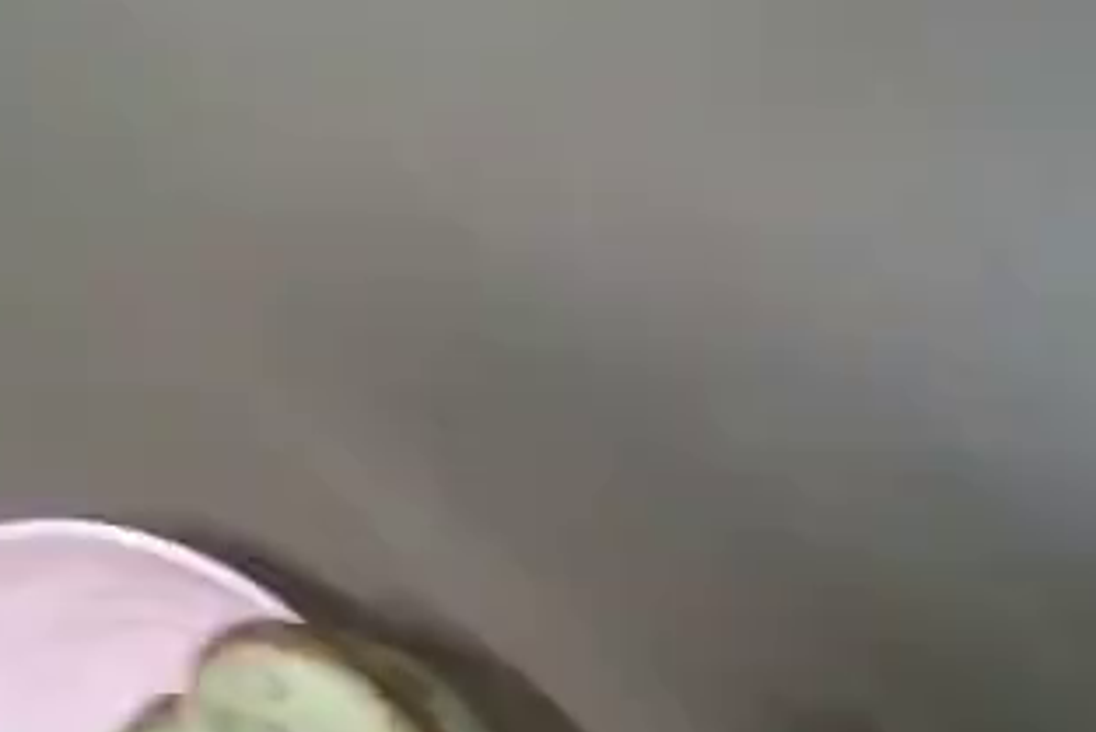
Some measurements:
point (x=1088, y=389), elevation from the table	0.0 inches.
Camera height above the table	8.8 inches.
